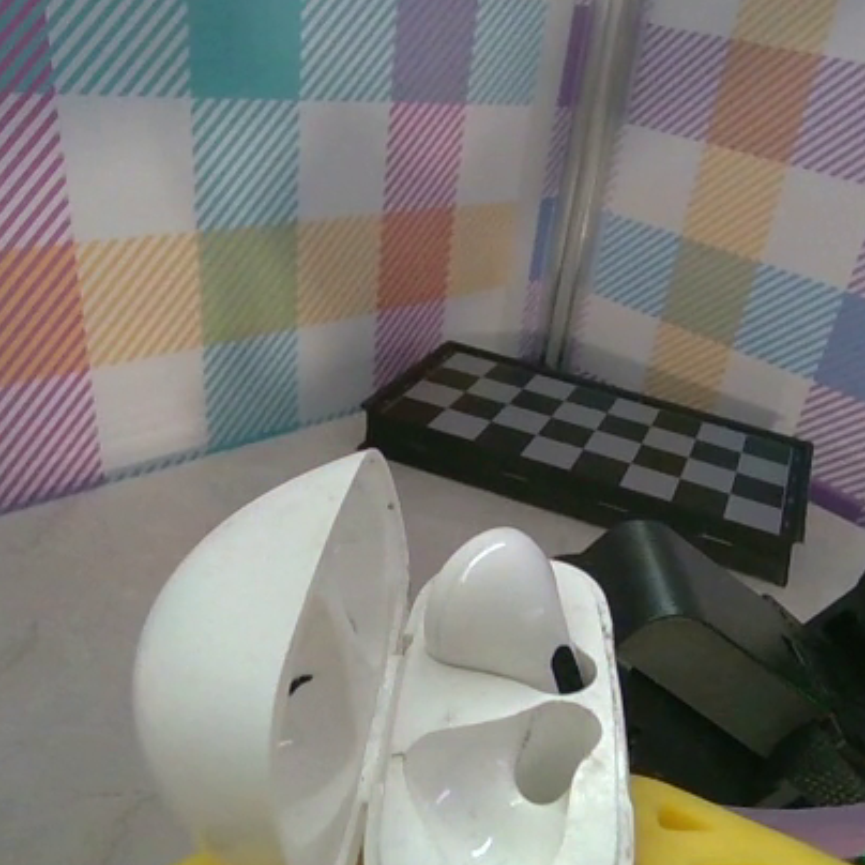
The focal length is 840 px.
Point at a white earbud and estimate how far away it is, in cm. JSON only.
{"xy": [495, 613], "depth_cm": 7.8}
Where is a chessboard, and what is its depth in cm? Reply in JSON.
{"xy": [585, 448], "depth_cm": 67.8}
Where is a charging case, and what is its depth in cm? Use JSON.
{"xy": [309, 737], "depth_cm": 6.1}
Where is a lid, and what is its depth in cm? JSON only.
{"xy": [270, 630], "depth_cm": 5.7}
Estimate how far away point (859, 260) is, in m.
0.73
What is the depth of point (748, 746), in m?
0.17
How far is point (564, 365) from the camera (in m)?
0.97
